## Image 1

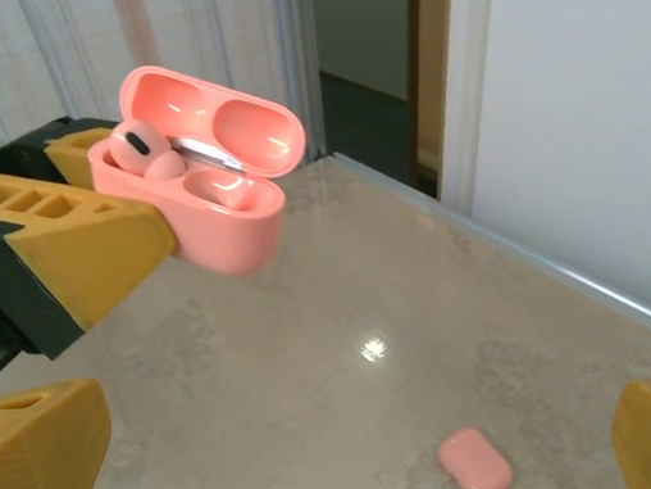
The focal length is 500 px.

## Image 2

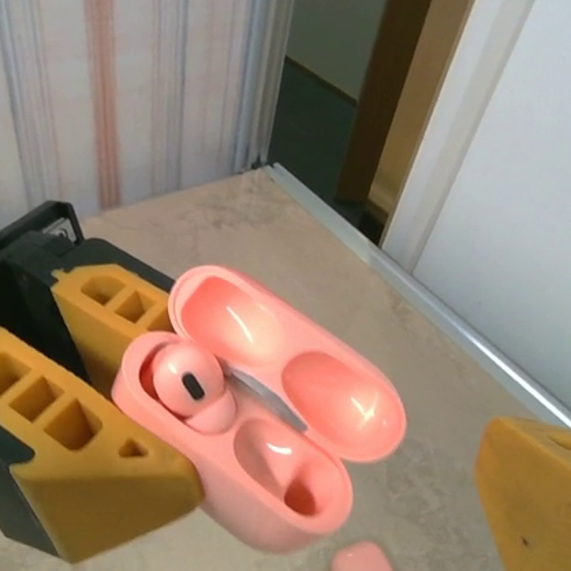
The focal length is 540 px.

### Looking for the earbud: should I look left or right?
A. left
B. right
A

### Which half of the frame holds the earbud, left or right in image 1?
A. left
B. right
A

